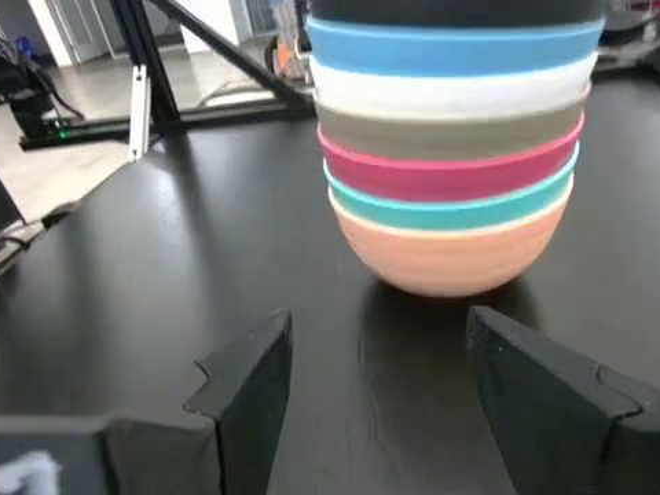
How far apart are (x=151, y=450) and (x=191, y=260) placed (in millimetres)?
350

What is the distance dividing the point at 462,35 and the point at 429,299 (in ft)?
0.55

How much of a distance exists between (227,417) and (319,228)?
1.074 feet

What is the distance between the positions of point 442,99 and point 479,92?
15mm

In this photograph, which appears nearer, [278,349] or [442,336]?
[278,349]

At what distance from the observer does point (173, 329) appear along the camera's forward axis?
30.7 centimetres

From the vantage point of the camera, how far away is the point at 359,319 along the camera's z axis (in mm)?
286

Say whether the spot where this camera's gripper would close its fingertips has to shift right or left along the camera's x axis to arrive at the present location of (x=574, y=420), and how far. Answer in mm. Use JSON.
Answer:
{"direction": "right", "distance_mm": 25}

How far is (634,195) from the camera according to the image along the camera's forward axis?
355 mm

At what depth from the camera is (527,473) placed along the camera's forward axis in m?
0.08

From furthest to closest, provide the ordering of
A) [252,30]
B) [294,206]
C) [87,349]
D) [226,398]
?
[252,30] → [294,206] → [87,349] → [226,398]

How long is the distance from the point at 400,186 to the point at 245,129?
484mm

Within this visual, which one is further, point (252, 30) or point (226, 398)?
point (252, 30)

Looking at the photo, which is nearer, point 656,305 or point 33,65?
point 656,305

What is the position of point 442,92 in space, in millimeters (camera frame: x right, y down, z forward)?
(46, -63, 182)

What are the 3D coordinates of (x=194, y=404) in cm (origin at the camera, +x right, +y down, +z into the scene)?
(-1.8, 2.2, 6.1)

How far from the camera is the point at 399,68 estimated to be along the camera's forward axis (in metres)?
0.18

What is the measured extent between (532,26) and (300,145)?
41.2cm

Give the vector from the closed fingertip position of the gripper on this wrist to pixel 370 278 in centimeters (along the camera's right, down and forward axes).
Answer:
(1.7, 0.4, 21.1)

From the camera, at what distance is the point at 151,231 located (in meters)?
0.43

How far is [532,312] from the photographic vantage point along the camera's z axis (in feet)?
0.88

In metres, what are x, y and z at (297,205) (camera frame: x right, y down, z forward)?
(-0.031, -0.040, 0.428)

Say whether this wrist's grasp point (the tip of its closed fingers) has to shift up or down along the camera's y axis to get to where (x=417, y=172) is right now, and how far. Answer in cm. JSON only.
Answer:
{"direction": "up", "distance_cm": 5.3}

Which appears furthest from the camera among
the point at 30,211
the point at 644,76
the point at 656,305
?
the point at 30,211

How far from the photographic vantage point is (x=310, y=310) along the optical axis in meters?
0.30

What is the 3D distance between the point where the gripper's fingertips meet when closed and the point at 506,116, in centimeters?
12.3

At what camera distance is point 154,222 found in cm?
44.8
